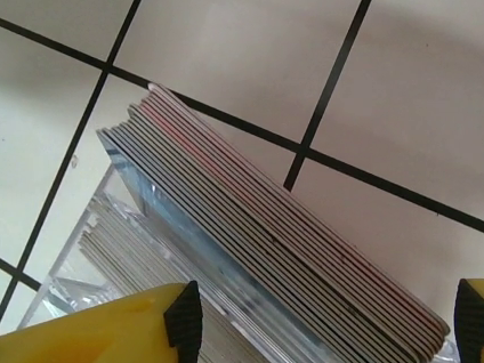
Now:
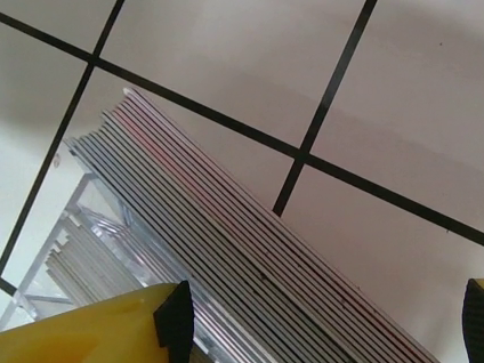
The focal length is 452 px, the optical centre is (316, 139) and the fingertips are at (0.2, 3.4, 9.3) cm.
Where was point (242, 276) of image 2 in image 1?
[257, 241]
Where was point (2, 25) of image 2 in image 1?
[20, 37]
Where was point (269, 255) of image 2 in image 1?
[281, 222]
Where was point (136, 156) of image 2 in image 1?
[161, 141]
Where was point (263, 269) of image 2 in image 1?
[275, 234]
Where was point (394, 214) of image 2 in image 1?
[388, 200]
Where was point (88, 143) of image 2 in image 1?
[119, 132]
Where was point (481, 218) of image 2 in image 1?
[466, 203]
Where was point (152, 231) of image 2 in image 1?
[178, 206]
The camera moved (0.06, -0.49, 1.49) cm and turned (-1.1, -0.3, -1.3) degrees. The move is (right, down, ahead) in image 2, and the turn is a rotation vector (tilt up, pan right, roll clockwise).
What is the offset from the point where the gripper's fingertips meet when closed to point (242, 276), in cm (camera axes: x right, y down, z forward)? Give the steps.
Same point in image 1: (257, 241)
Lens distortion: small
With the camera's turn undone = (257, 241) rotated by (1.1, 0.3, 1.3) degrees = (257, 231)
Parallax in y = 231 - 276 = -45 px
Pixels from centre = 231 - 139 = 92 px
Depth = (focal length * move down - pixels from centre * move ahead) / parallax = (452 * (-0.49) - 92 * 1.49) / (-45) = (-221.48 - 137.08) / (-45) = -358.56 / (-45) = 8.0 cm
Right of the camera = (x - centre x) * depth / focal length = (242 - 316) * 8.0 / 452 = -1.3 cm
Down from the camera = (y - centre y) * depth / focal length = (276 - 139) * 8.0 / 452 = 2.4 cm
Offset = (right, down, depth) - fingertips = (-1.3, 2.4, 8.0) - (0.2, 3.4, 9.3) = (-1.5, -1.0, -1.3) cm
Is that point where the fingertips would close? maybe
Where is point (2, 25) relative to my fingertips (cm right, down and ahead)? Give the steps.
Same point in image 1: (20, 37)
Lens distortion: small
With the camera's turn undone = (20, 37) rotated by (1.1, 0.3, 1.3) degrees = (24, 22)
Parallax in x = 24 - 2 = 22 px
Pixels from centre = 24 - 316 = -292 px
Depth = (focal length * move right - pixels from centre * move ahead) / parallax = (452 * 0.06 - (-292) * 1.49) / 22 = (27.12 - (-435.08)) / 22 = 462.2 / 22 = 21.0 cm
Right of the camera ~ -14.8 cm
Down from the camera ~ -5.4 cm
Offset = (right, down, depth) - fingertips = (-14.8, -5.4, 21.0) - (0.2, 3.4, 9.3) = (-15.0, -8.8, 11.7) cm
Is that point where the fingertips would close? no
